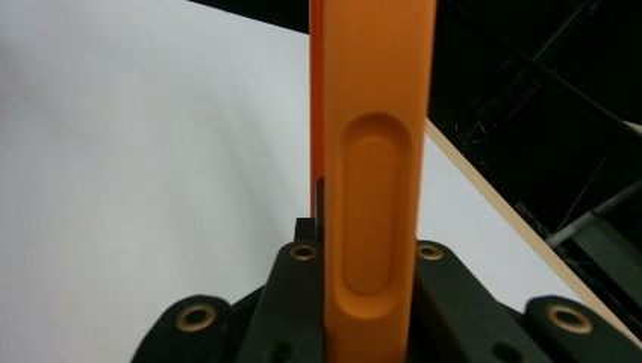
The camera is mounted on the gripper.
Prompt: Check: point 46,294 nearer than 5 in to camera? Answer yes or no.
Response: No

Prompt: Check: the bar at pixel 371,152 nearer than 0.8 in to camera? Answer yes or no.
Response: No

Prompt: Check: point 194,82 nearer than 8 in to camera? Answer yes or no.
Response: No

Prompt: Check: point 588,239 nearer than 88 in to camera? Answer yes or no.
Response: Yes

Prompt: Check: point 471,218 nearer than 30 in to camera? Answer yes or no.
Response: Yes

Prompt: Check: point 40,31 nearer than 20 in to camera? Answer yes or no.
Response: Yes

